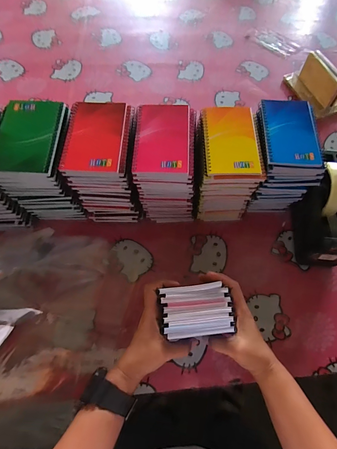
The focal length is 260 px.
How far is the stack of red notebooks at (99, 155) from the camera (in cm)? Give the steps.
Edges: (91, 102), (102, 221)
Actual size ~ 21.2 cm
Size in pixels = sqrt((102 - 91)**2 + (221 - 102)**2) = 120 px
Distance = focal length * actual size / size in pixels = 260 * 21.2 / 120 = 45.9 cm
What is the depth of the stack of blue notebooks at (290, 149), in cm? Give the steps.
Edges: (293, 100), (283, 210)
Actual size ~ 20.7 cm
Size in pixels = sqrt((293 - 283)**2 + (210 - 100)**2) = 110 px
Distance = focal length * actual size / size in pixels = 260 * 20.7 / 110 = 48.9 cm
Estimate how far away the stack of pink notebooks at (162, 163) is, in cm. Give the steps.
Edges: (162, 104), (163, 222)
Actual size ~ 21.1 cm
Size in pixels = sqrt((163 - 162)**2 + (222 - 104)**2) = 118 px
Distance = focal length * actual size / size in pixels = 260 * 21.1 / 118 = 46.5 cm
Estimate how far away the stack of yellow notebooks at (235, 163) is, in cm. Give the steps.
Edges: (233, 106), (232, 220)
Actual size ~ 20.8 cm
Size in pixels = sqrt((233 - 232)**2 + (220 - 106)**2) = 114 px
Distance = focal length * actual size / size in pixels = 260 * 20.8 / 114 = 47.4 cm
